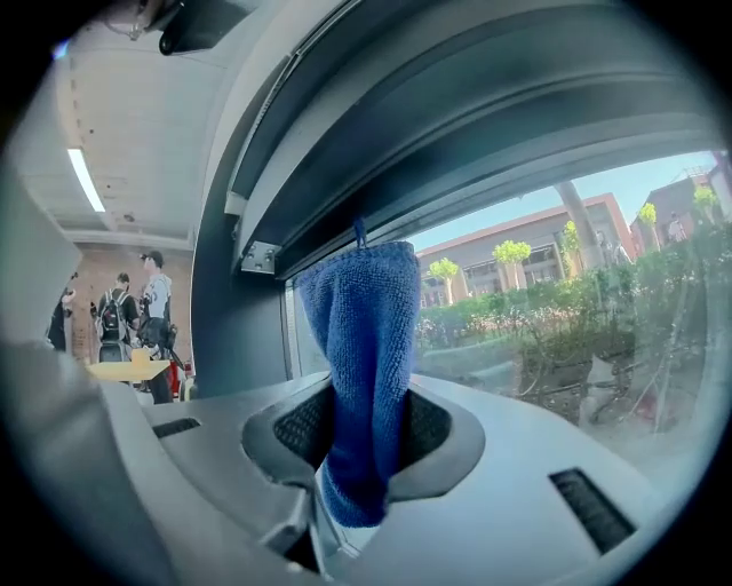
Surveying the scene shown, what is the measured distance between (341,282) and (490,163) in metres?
0.102

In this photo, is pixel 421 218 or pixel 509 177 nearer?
pixel 509 177

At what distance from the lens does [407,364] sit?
0.229 ft

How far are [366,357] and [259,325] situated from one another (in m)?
0.189

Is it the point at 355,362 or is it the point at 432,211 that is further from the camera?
the point at 432,211

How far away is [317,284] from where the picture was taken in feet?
0.306

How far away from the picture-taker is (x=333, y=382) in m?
0.082

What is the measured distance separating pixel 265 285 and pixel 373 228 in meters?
0.174

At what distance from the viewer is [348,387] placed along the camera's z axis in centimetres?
7.5

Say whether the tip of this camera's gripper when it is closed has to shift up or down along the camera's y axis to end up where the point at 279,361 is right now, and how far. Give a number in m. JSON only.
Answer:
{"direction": "down", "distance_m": 0.044}

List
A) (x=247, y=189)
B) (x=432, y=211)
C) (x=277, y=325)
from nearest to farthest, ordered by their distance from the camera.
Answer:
(x=432, y=211), (x=247, y=189), (x=277, y=325)

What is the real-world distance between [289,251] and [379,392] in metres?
0.181

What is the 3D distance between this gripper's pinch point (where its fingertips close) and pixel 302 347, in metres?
0.157

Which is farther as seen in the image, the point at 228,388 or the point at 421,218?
the point at 228,388

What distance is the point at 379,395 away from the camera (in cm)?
7.0

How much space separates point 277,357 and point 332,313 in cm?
18.1

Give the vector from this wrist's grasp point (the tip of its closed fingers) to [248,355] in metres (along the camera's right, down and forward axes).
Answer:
(-0.139, 0.028, 0.077)

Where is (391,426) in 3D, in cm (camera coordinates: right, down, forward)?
(1.2, 6.4, 6.9)

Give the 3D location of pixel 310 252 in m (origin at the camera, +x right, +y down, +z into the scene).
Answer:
(-0.057, -0.039, 0.170)

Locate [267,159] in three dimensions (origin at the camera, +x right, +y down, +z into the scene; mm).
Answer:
(-87, -115, 119)

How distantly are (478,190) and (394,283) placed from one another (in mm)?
82

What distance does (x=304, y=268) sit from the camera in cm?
19.8

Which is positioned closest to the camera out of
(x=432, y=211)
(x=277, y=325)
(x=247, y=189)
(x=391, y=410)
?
(x=391, y=410)

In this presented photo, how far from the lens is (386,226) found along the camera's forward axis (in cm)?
12.6

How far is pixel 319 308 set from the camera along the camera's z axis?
0.092m

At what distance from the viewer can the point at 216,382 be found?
0.146 metres

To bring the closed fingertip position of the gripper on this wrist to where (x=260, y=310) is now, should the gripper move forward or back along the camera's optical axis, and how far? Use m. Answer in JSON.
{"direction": "forward", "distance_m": 0.100}
